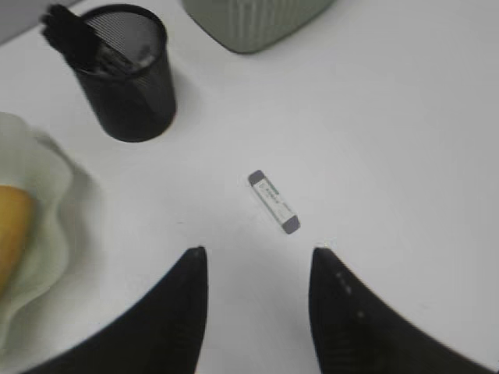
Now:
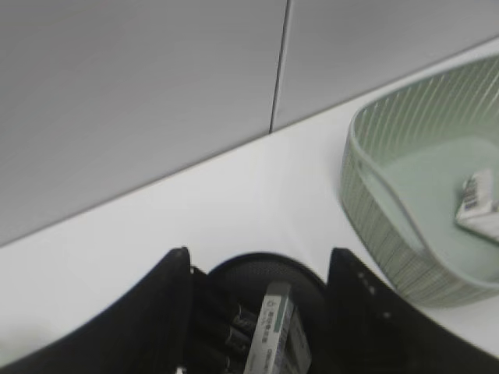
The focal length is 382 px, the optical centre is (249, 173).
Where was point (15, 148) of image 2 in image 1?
out of view
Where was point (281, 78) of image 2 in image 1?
out of view
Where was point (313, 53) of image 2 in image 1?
out of view
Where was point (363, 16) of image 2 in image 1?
out of view
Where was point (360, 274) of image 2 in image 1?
on the gripper
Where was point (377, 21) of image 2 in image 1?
out of view
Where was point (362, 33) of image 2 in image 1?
out of view
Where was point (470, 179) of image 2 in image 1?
out of view
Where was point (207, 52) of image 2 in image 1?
out of view
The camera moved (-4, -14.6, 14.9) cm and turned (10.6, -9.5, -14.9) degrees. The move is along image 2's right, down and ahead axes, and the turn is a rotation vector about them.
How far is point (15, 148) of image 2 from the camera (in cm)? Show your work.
Same point in image 1: out of view, so can't triangulate
Estimated depth ≈ 25.1 cm
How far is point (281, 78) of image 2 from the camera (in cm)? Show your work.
Same point in image 1: out of view, so can't triangulate
Estimated depth ≈ 34.0 cm
